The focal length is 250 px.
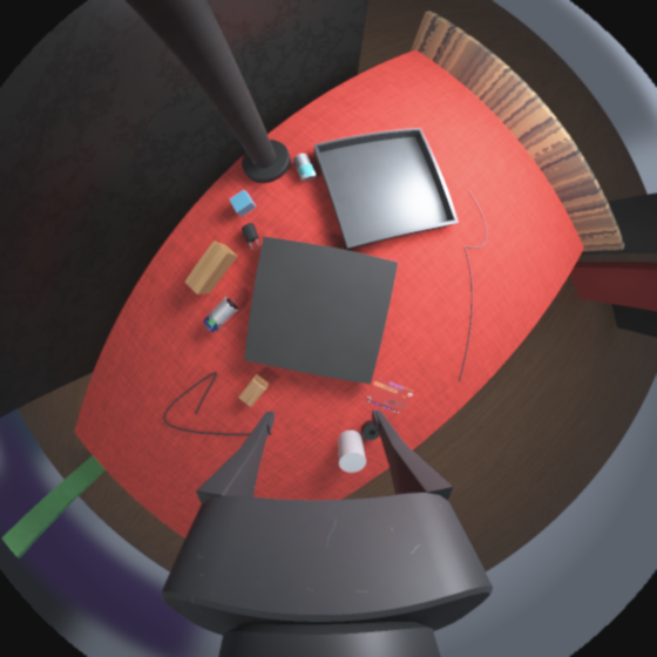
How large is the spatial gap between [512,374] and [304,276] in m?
1.697

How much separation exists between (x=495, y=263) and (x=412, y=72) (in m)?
0.489

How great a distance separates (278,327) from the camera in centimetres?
41.3

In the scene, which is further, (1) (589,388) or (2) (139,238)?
(1) (589,388)

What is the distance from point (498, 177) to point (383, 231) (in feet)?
1.025

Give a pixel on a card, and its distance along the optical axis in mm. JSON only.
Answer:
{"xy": [390, 395], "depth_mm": 470}

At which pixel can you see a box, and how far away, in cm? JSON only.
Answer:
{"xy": [319, 310], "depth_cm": 40.8}

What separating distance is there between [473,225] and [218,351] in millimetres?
555

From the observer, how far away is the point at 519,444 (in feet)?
4.979

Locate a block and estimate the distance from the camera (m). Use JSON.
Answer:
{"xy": [254, 391], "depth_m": 0.439}

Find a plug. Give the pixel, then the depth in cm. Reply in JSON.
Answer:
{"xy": [250, 234], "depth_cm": 39.9}

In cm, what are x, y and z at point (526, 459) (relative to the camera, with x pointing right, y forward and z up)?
(175.9, 155.4, -116.4)

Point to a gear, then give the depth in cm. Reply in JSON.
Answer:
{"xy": [370, 431], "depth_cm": 48.2}

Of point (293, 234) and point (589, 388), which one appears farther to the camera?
point (589, 388)

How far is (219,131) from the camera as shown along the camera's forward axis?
468mm

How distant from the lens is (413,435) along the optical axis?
0.488 meters

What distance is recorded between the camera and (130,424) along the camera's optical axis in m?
0.492

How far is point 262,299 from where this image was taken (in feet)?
1.329

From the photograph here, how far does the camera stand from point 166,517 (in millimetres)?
560

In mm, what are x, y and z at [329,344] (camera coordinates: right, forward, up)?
(1, 418, -26)

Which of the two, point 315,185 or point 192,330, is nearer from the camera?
point 315,185

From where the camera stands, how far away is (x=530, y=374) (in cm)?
141.1

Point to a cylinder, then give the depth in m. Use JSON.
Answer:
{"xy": [351, 452], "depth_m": 0.411}
